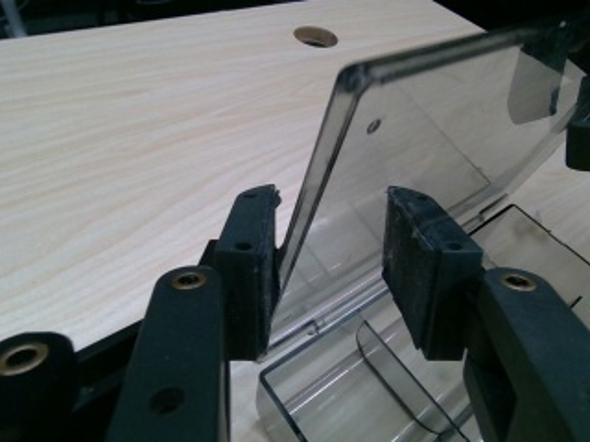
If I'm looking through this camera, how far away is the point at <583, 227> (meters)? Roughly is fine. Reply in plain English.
Relative to the camera, the point at <583, 227> sits at a depth of 0.30 m.

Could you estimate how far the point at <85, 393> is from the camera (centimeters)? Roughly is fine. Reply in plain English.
The point at <85, 393> has a depth from the camera of 7 cm.

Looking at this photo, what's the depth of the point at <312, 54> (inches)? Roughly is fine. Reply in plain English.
The camera sees the point at <312, 54> at a depth of 16 in.

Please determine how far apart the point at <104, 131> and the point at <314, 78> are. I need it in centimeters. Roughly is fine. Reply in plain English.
Between the point at <104, 131> and the point at <314, 78>, the distance is 19 cm.

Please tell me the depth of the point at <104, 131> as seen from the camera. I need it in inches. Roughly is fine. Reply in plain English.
Along the camera's viewing axis, the point at <104, 131> is 11 in out.

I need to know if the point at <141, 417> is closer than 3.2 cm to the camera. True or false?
False.

